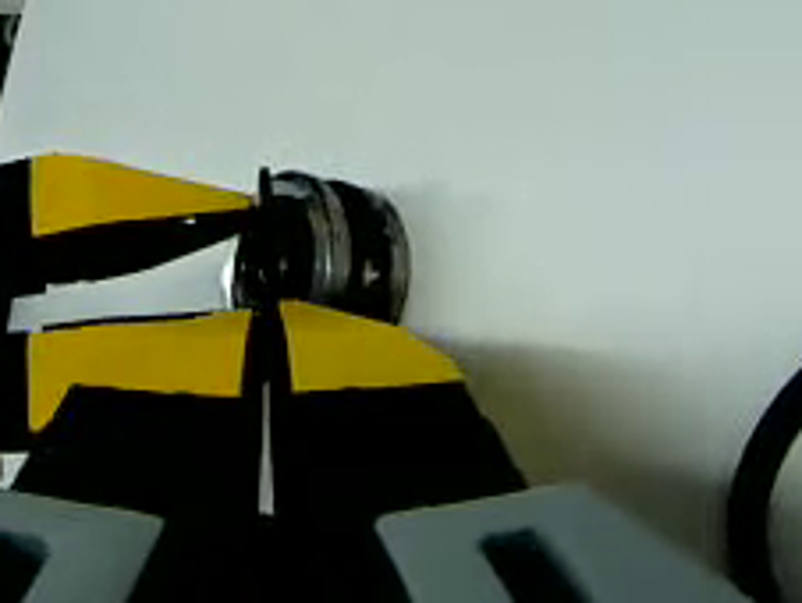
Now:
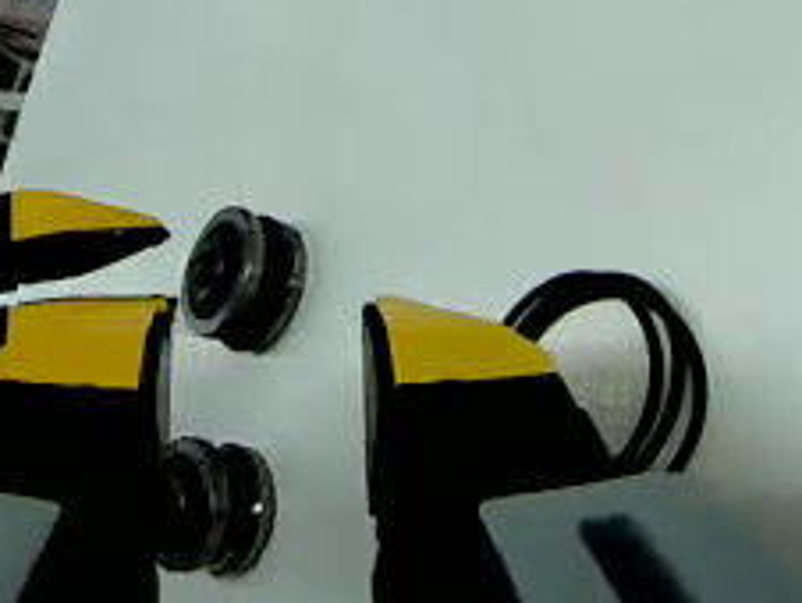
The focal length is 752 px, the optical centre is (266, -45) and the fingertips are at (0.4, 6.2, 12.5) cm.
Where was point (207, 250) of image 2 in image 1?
[256, 242]
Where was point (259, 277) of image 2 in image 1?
[348, 272]
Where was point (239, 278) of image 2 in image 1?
[316, 277]
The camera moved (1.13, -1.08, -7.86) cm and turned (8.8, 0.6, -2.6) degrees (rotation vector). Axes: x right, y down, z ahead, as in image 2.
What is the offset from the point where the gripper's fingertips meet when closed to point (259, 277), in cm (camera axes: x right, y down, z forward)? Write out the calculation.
Same point in image 1: (348, 272)
Lens distortion: significant, but it mostly cancels in the depth
Without the rotation = (348, 272) rotated by (-8.8, -0.6, 2.6) degrees = (328, 422)
Shift in y = 422 - 277 = 145 px
Pixels from centre = 422 - (-45) = 467 px
Depth = (focal length · move down - pixels from centre · move ahead) / shift = (752 · (-1.08) - 467 · (-7.86)) / 145 = (-812.16 - (-3670.62)) / 145 = 2858.46 / 145 = 19.7 cm
Right of the camera ≈ -0.2 cm
Down from the camera ≈ 9.0 cm
From the fingertips = (right, down, depth) - fingertips = (-0.2, 9.0, 19.7) - (0.4, 6.2, 12.5) = (-0.6, 2.8, 7.2) cm
Between the fingers? no
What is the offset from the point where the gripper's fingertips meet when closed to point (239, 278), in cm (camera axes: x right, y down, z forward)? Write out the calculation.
Same point in image 1: (316, 277)
Lens distortion: significant, but it mostly cancels in the depth
Without the rotation = (316, 277) rotated by (-8.8, -0.6, 2.6) degrees = (293, 426)
Shift in y = 426 - 278 = 148 px
Pixels from centre = 426 - (-45) = 471 px
Depth = (focal length · move down - pixels from centre · move ahead) / shift = (752 · (-1.08) - 471 · (-7.86)) / 148 = (-812.16 - (-3702.06)) / 148 = 2889.9 / 148 = 19.5 cm
Right of the camera ≈ -0.8 cm
Down from the camera ≈ 9.0 cm
From the fingertips = (right, down, depth) - fingertips = (-0.8, 9.0, 19.5) - (0.4, 6.2, 12.5) = (-1.2, 2.8, 7.0) cm
Between the fingers? no
